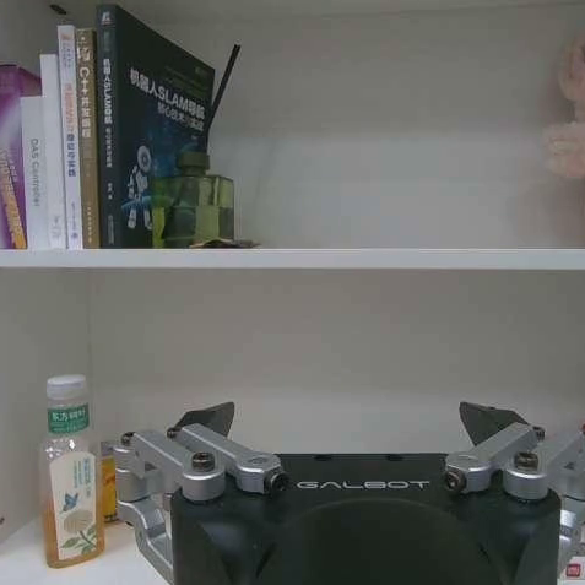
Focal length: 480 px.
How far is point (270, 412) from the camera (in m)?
0.719
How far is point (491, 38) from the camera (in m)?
0.636
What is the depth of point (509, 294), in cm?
66.7
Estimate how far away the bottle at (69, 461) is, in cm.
53.1
